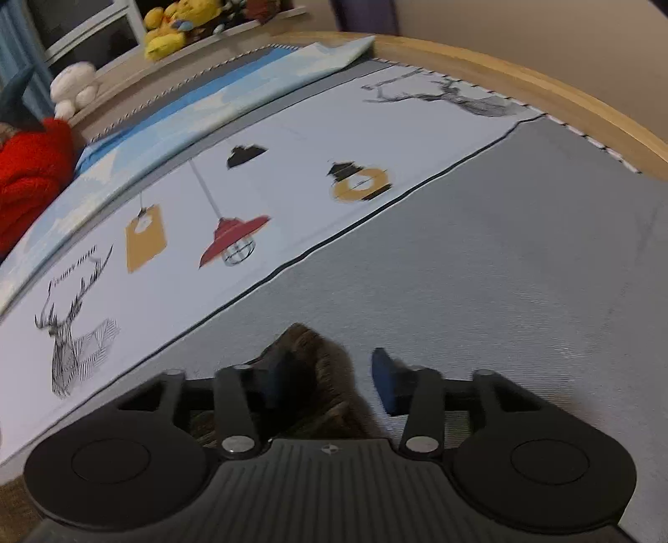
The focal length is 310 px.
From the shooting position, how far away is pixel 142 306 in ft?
0.87

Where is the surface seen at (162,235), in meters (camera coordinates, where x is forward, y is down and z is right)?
(0.326, -0.053, -0.197)

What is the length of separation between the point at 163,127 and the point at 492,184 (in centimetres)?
68.7

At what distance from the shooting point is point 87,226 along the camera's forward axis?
419 millimetres

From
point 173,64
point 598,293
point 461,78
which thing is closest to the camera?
point 598,293

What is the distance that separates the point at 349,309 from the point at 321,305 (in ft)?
0.07

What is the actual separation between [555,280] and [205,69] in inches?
50.15

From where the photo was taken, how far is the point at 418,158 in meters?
0.30

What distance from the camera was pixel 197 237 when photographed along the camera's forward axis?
30.5 centimetres

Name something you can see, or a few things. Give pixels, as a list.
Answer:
- red fluffy garment [29,176]

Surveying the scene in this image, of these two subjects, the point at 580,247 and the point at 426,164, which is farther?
the point at 426,164

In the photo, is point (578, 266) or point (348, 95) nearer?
point (578, 266)

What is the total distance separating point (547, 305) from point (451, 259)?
0.08 meters

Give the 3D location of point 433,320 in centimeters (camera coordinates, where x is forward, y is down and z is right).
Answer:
(19.5, 2.5, 6.6)

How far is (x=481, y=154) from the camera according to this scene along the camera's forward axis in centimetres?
28.7

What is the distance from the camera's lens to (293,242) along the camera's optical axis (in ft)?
0.88

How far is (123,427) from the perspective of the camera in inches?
2.14

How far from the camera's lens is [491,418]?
0.06 m
